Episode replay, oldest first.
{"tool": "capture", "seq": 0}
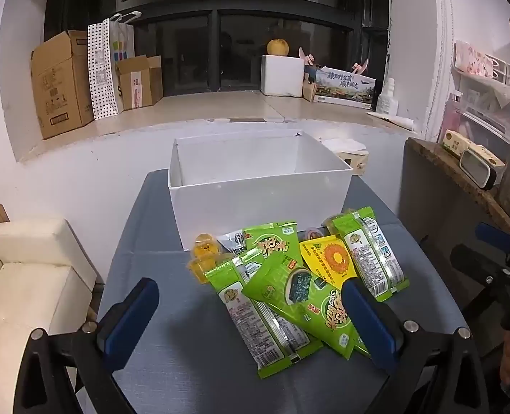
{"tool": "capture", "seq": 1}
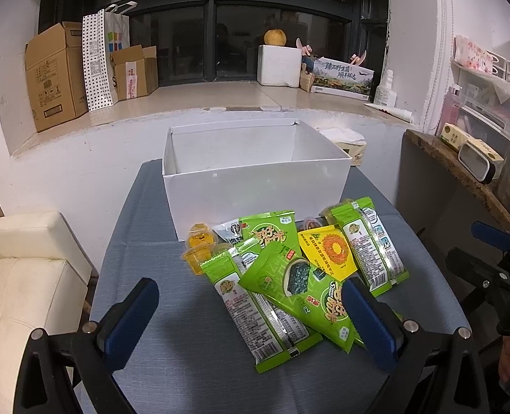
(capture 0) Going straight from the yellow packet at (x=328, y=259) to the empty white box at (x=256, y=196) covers 5 inches.
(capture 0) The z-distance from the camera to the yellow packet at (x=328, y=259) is 12 inches.
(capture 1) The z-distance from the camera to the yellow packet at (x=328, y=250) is 11 inches.
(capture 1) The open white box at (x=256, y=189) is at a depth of 12 inches.
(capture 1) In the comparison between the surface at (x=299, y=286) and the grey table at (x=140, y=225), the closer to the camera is the surface at (x=299, y=286).
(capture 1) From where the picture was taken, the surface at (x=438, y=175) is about 31 inches away.
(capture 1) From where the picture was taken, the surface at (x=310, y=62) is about 29 inches away.
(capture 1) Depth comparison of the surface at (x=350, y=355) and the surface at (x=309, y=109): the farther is the surface at (x=309, y=109).
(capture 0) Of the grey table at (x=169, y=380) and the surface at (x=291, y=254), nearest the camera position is the grey table at (x=169, y=380).
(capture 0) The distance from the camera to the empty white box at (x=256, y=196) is 12 inches.
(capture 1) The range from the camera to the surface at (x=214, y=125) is 17 inches.
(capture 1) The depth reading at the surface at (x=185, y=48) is 31 inches.
